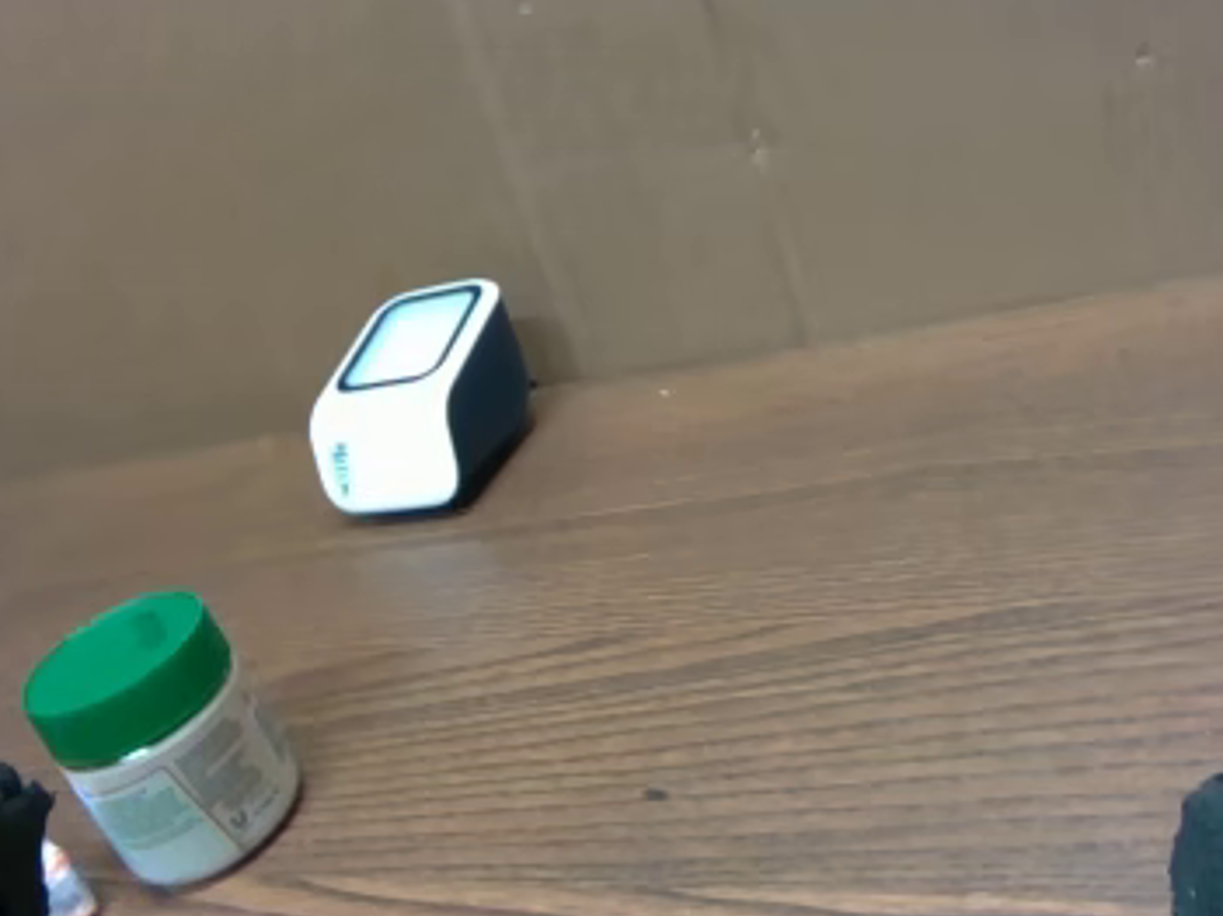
Query: Please tell me how long the jar is.
Result: 10.1 centimetres
